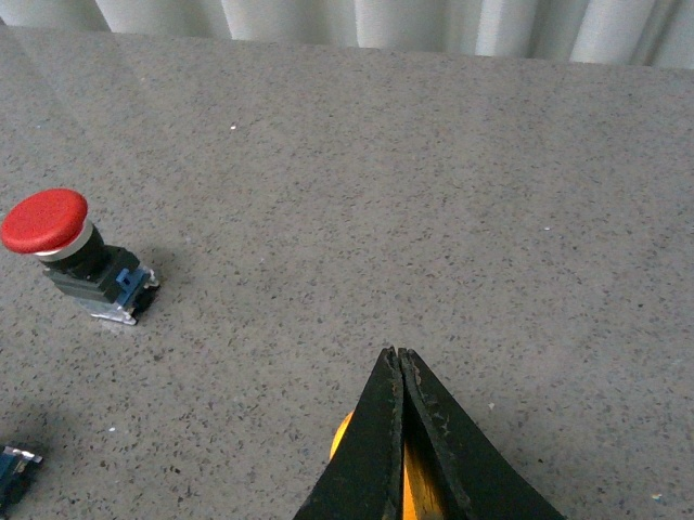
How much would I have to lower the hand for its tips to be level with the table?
~11.5 cm
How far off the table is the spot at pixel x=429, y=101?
~0.0 cm
